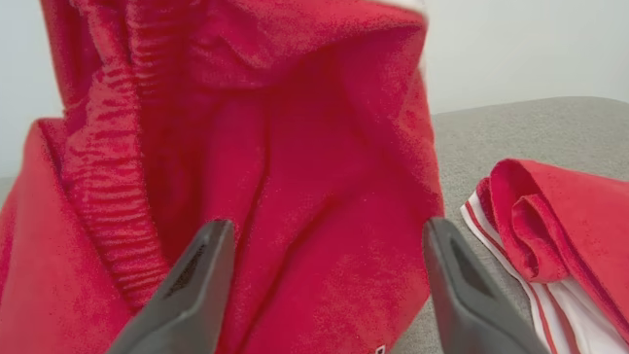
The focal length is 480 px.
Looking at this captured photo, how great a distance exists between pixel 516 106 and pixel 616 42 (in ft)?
0.771

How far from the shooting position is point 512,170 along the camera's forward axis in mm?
271

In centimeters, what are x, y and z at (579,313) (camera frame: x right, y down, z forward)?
(13.1, 6.8, 22.6)

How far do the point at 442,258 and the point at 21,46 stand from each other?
62.1 centimetres

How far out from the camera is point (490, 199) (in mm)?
292

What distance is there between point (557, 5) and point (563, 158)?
0.935 feet

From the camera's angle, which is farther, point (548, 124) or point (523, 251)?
point (548, 124)

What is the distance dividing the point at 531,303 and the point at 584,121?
0.259m

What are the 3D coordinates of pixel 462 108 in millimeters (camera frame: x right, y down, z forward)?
(198, -92, 625)

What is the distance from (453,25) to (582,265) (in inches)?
16.28

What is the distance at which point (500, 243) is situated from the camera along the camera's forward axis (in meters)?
0.286

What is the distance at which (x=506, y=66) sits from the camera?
600mm

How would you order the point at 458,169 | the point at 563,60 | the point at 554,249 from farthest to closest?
the point at 563,60 → the point at 458,169 → the point at 554,249

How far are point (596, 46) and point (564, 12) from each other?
0.069m

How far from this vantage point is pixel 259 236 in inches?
5.67

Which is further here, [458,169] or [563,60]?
[563,60]

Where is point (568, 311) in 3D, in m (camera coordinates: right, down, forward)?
(0.125, 0.066, 0.226)

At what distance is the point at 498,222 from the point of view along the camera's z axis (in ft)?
0.875

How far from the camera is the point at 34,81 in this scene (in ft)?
1.928

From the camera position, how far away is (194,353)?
0.081 metres

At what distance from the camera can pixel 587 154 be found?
37.9 centimetres

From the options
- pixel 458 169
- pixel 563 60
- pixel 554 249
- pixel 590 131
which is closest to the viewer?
pixel 554 249

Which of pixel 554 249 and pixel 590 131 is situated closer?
pixel 554 249
